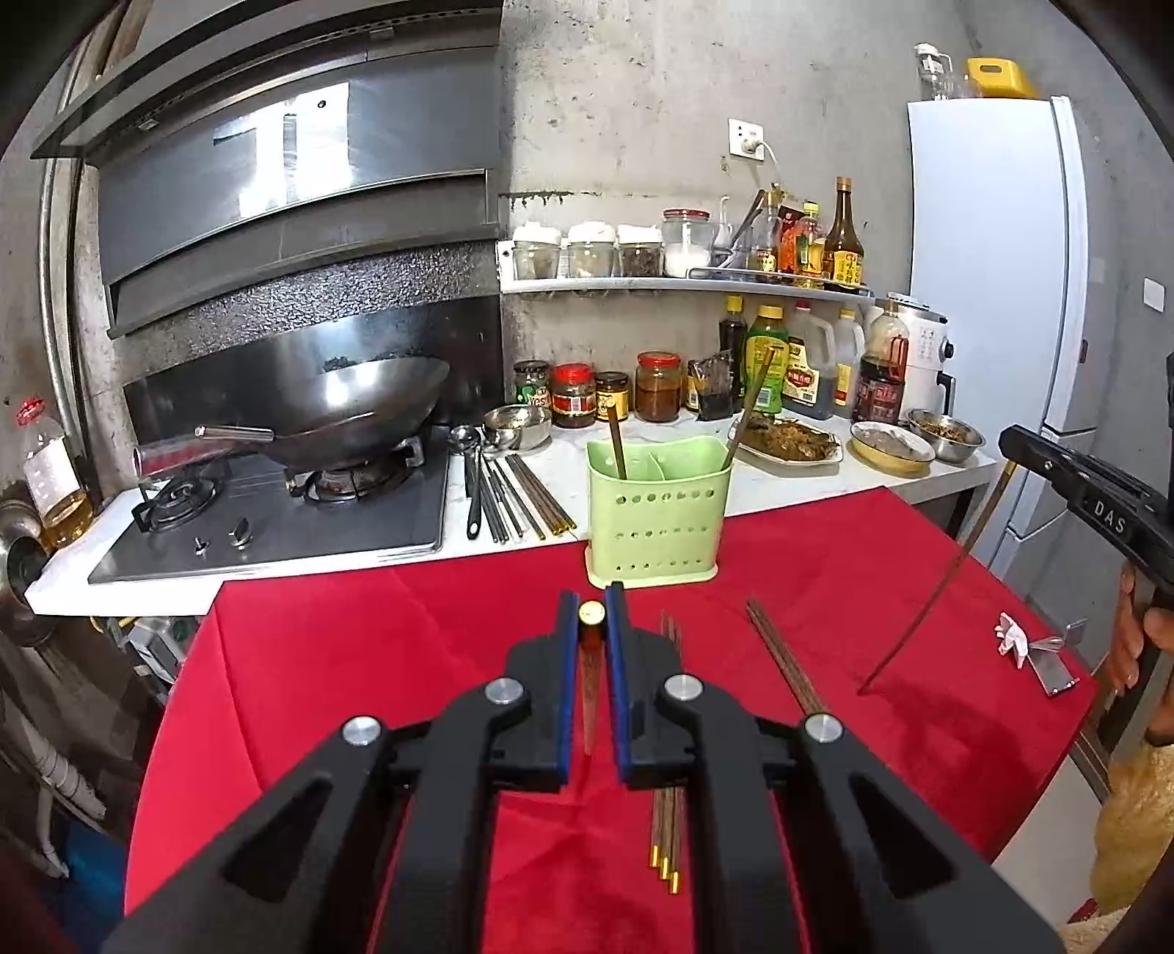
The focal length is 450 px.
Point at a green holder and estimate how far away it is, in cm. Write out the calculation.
Position in the image: (657, 525)
Edges: (656, 443), (659, 585)
Span in the image = √((659 - 656)² + (585 - 443)²) = 142 px
Physical span ≈ 15.2 cm
Depth = focal length · physical span / span in the image = 450 · 15.2 / 142 = 48.2 cm
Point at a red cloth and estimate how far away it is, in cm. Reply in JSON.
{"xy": [353, 661], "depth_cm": 37.1}
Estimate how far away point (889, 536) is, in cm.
52.7
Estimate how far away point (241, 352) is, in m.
0.691
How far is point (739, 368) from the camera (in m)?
0.916
